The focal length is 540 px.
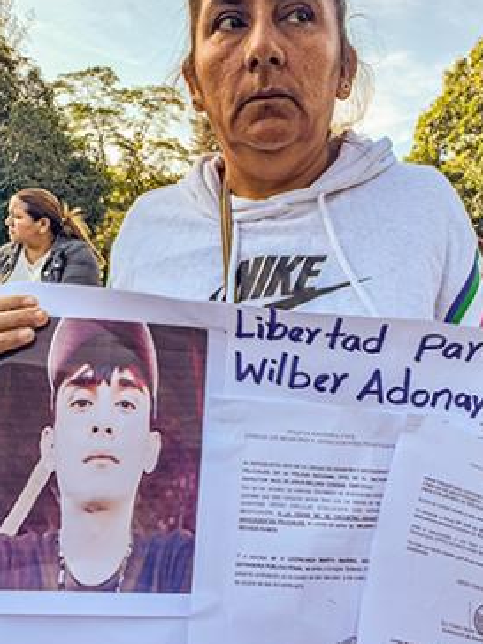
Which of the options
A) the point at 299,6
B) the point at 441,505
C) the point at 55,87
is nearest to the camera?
the point at 441,505

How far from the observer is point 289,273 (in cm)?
91

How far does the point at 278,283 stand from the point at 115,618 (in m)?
0.53

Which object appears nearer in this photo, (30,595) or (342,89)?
(30,595)

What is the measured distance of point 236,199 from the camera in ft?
3.33

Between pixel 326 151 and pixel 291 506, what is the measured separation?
2.17ft

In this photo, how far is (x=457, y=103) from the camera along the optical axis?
18.5 meters

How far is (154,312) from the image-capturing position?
670mm

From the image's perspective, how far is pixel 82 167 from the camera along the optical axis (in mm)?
14997

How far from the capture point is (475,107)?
17.2m

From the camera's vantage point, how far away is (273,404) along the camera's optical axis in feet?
2.23

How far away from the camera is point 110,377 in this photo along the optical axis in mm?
678

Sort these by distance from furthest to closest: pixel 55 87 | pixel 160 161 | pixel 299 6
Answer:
pixel 160 161 → pixel 55 87 → pixel 299 6

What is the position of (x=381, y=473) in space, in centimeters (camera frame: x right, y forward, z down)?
(18, 67, 19)

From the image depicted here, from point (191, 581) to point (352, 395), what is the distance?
308mm

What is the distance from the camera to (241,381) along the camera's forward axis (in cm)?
68

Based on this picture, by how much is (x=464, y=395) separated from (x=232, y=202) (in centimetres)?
54

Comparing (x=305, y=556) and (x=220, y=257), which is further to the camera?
(x=220, y=257)

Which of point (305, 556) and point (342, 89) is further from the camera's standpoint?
point (342, 89)

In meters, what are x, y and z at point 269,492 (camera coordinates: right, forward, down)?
(0.04, 0.67, 0.21)

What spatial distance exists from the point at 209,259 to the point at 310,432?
40 cm

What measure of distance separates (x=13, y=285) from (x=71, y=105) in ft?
60.5

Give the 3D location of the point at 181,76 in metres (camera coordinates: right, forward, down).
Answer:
(-0.13, 1.20, -0.53)
